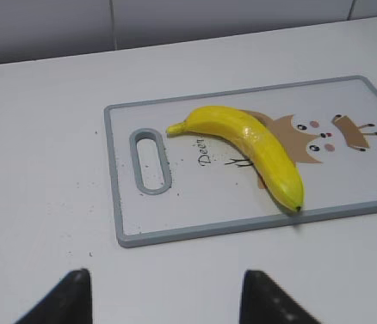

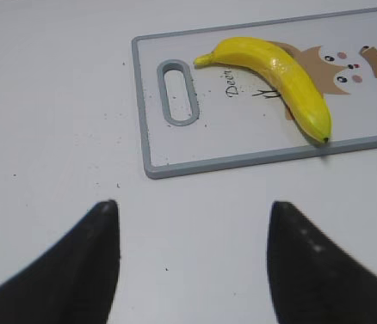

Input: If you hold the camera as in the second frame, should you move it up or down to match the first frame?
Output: Up
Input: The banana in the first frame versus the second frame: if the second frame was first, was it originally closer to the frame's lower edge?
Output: No
